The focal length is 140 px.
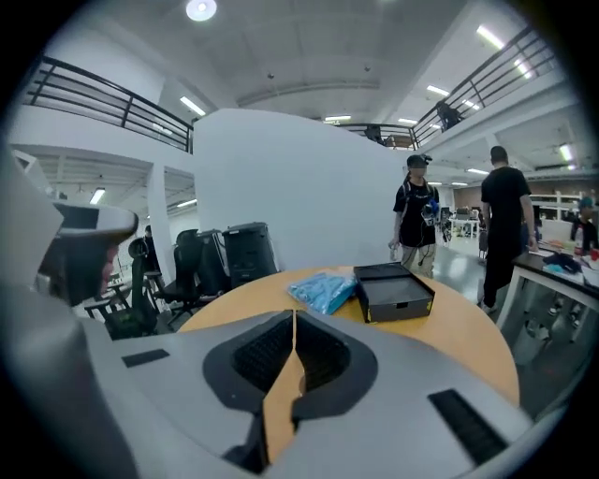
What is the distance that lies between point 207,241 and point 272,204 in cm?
107.8

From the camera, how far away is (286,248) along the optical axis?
2.150 meters

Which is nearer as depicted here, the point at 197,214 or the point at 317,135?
the point at 317,135

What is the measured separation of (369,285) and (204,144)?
3.100 metres

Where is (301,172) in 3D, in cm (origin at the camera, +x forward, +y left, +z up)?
(194.4, -2.5, 97.5)

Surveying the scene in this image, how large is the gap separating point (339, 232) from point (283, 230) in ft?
2.766

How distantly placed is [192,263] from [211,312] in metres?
1.146

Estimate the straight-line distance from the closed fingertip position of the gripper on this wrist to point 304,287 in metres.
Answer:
0.419

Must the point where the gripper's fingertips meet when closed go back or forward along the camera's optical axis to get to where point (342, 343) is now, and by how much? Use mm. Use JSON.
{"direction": "back", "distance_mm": 47}

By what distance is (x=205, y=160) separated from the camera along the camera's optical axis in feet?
6.613

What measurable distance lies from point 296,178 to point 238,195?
0.938 m

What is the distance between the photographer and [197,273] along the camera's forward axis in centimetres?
138.9

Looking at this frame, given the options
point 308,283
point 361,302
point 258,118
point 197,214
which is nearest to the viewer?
point 361,302

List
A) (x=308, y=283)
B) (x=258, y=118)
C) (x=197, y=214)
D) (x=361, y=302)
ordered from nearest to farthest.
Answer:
(x=361, y=302)
(x=308, y=283)
(x=258, y=118)
(x=197, y=214)

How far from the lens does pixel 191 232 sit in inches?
49.54

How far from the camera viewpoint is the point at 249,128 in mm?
1861

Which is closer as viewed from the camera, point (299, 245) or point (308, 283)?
point (308, 283)

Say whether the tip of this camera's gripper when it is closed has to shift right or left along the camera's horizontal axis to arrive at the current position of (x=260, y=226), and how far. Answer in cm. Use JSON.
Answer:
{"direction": "left", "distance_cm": 47.9}

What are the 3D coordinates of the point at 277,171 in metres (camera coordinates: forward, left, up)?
(1.956, 0.333, 1.002)

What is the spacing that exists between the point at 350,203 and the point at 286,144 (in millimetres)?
1303

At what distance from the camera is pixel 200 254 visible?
142.6 cm

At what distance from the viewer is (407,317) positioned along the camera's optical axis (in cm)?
29.4

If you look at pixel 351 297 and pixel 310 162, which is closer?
pixel 351 297

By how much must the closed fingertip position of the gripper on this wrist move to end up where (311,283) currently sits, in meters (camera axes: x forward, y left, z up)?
(0.421, -0.049, -0.114)

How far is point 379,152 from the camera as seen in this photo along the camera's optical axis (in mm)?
1871

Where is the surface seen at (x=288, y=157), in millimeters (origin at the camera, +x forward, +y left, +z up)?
(1914, 168, 1210)

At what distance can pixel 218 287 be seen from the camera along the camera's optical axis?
5.980ft
